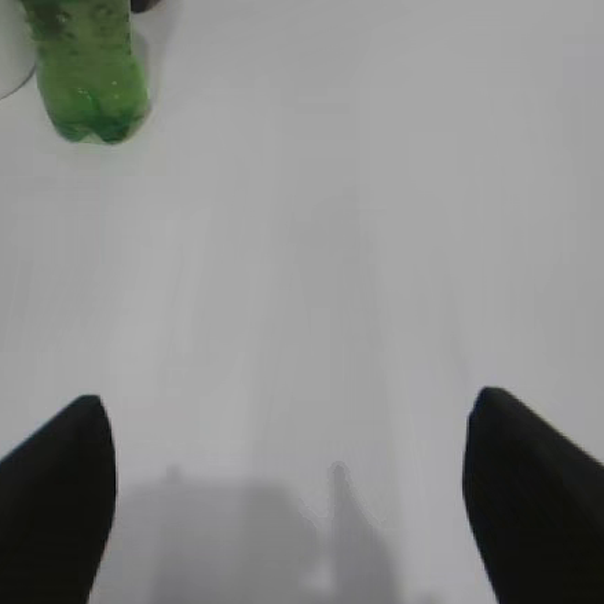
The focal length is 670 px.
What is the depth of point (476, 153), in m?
0.353
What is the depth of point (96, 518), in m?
0.110
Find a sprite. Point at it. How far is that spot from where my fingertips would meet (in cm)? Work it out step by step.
Where the fingertips would meet: pixel (295, 446), depth: about 12.1 cm
Sprite: pixel (84, 69), depth: about 31.5 cm
Forward = object depth - fingertip depth = 31.5 - 12.1 = 19.4 cm
Right of the fingertips: about -9.9 cm
Down from the fingertips: about -13.5 cm
Total distance = sqrt(forward^2 + right^2 + down^2) = sqrt(19.4^2 + (-9.9)^2 + (-13.5)^2) = 25.6 cm
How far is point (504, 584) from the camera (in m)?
0.105
